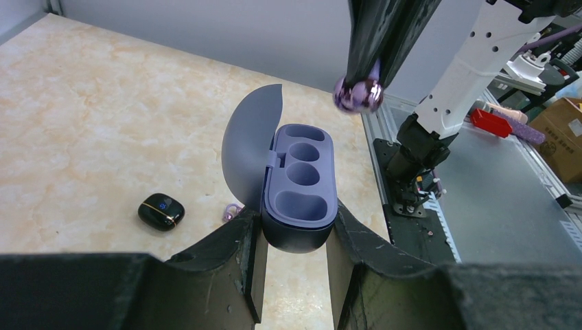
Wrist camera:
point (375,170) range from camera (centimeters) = 60.3
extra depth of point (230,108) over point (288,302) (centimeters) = 21.5
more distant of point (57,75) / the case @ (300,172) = point (57,75)
